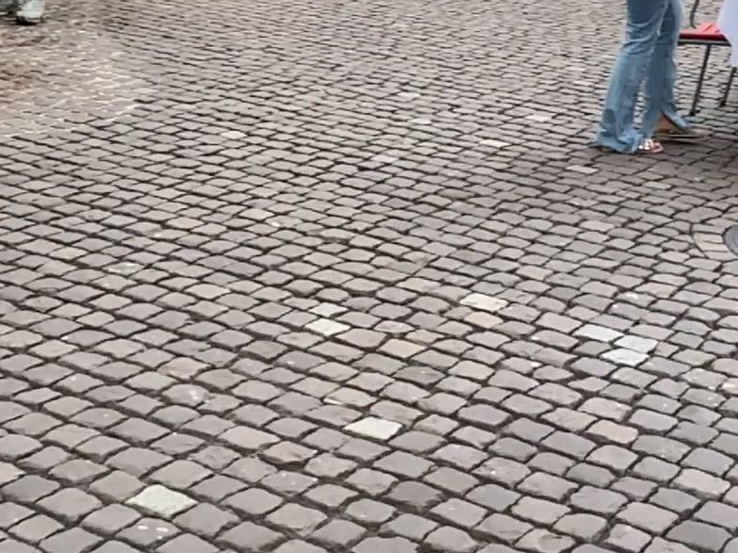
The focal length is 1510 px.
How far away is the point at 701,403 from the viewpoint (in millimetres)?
3598

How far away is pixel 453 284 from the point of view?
14.2ft

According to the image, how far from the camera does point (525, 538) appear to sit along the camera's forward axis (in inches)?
114

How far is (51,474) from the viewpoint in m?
3.04

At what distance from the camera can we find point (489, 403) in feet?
11.6

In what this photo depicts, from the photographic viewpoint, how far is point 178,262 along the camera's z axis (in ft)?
14.3

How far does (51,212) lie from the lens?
4765mm

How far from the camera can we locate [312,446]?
3.23 meters
